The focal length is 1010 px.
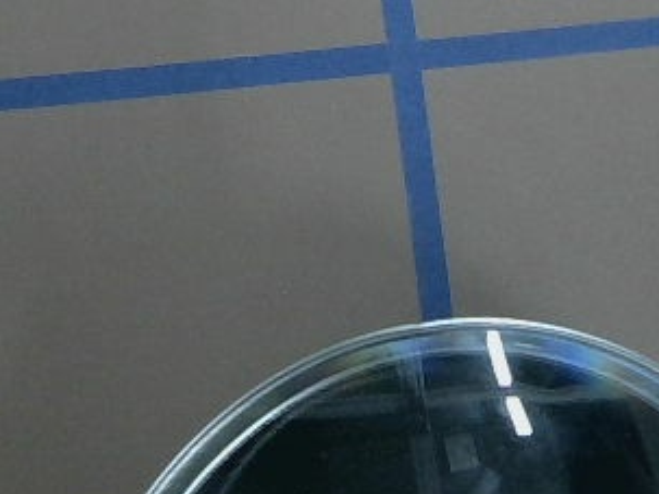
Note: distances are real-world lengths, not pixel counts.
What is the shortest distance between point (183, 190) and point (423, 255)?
0.078 metres

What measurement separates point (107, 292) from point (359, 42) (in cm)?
11.1

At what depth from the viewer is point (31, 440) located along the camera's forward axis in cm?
31.4

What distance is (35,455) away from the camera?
1.031 ft

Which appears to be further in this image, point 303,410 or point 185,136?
point 185,136

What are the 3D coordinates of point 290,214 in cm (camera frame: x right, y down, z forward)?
(-1.2, -1.0, 32.1)

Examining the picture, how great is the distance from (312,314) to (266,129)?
0.060 metres

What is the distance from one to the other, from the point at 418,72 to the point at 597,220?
0.247ft

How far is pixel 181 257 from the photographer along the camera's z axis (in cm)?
31.9

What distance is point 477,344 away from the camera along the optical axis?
0.243 m

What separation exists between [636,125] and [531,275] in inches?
2.42

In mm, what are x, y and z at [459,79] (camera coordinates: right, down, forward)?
(43, -55, 325)

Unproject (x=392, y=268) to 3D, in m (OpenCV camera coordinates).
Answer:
(0.020, 0.007, 0.320)

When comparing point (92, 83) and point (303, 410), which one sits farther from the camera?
point (92, 83)

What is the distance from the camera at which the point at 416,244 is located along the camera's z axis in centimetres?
32.1

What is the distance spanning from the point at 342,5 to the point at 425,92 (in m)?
0.040

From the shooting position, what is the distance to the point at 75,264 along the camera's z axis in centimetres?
31.8

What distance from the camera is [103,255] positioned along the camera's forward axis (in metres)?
0.319

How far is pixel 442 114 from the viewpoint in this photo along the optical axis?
0.324 meters

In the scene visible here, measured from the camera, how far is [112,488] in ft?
1.029
